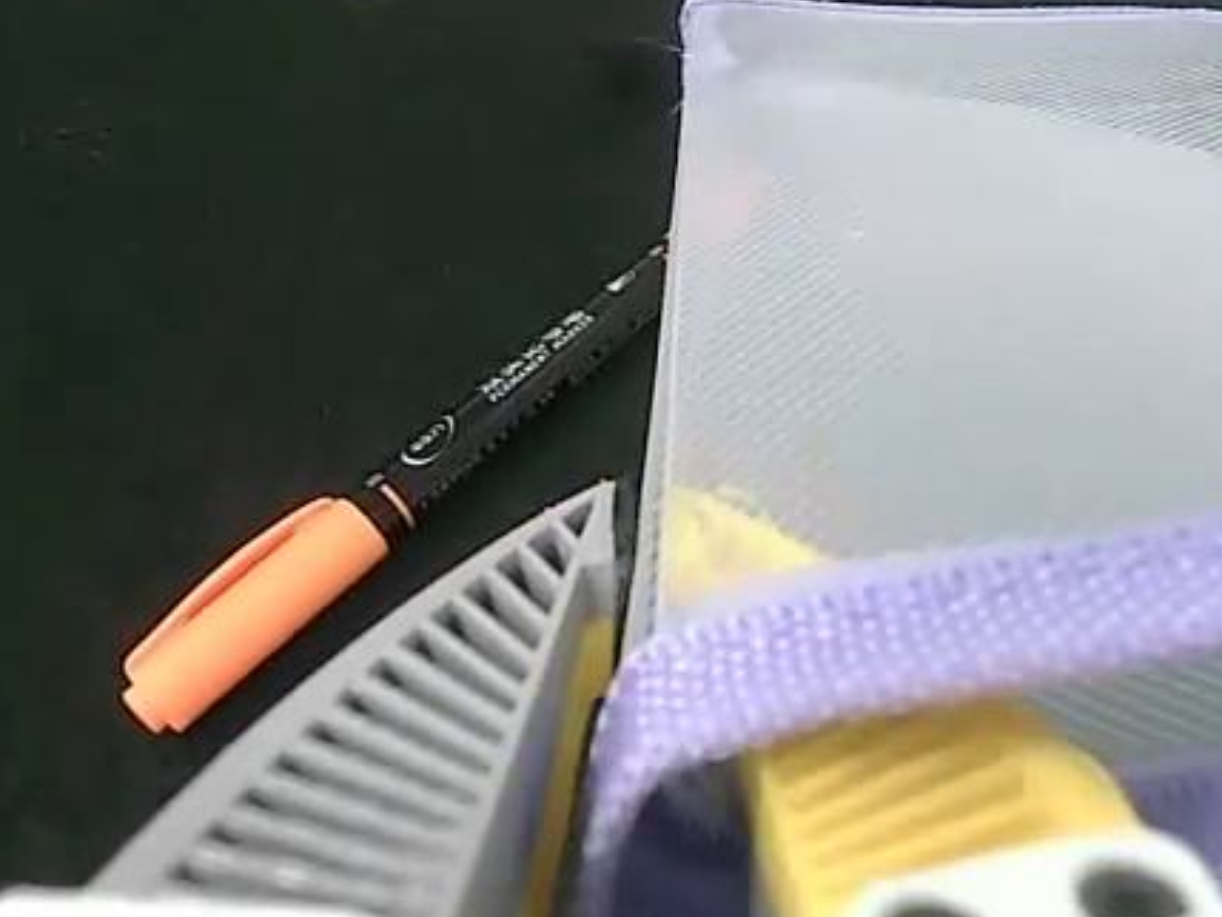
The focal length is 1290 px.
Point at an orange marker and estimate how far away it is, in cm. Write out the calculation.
Location: (323, 545)
Opposite edges: (131, 708), (664, 248)
Apparent size = √((664 - 131)² + (708 - 248)²) = 704 px
Real size ≈ 11.6 cm
Depth = focal length · real size / apparent size = 1290 · 11.6 / 704 = 21.3 cm
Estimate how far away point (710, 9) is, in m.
0.295
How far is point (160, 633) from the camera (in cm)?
19.9
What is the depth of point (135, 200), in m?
0.259
